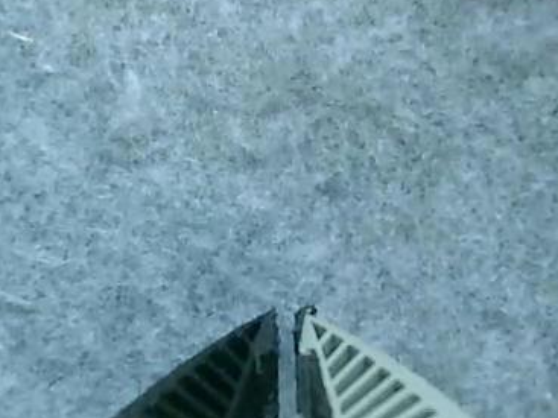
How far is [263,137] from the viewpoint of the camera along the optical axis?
0.138 m

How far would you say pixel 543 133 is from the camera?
133 mm

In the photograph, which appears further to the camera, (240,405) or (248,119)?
(248,119)

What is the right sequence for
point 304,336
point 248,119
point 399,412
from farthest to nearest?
point 248,119 > point 304,336 > point 399,412

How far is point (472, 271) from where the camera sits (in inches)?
5.18

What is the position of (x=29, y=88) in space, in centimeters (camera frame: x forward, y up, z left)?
(14.3, 2.4, 5.0)

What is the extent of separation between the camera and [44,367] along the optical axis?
0.451 feet

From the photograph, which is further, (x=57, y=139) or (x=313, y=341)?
(x=57, y=139)

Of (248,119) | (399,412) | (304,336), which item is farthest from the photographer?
(248,119)

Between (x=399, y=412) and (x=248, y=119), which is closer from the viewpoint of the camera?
(x=399, y=412)

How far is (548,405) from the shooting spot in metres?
0.128

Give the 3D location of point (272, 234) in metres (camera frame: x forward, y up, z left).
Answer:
(0.136, -0.005, 0.001)

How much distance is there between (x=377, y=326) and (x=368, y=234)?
1.8 centimetres

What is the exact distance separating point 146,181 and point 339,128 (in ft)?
0.131

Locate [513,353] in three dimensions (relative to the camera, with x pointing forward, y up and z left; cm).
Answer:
(12.9, -2.8, -4.5)

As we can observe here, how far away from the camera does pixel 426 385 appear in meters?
0.099

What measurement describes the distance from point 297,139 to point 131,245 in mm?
39

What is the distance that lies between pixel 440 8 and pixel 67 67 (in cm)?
7.6

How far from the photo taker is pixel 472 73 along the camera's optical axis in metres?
0.136

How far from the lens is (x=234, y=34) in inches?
5.54

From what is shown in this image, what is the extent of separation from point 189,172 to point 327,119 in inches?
1.17

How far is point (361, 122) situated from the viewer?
13.7 centimetres
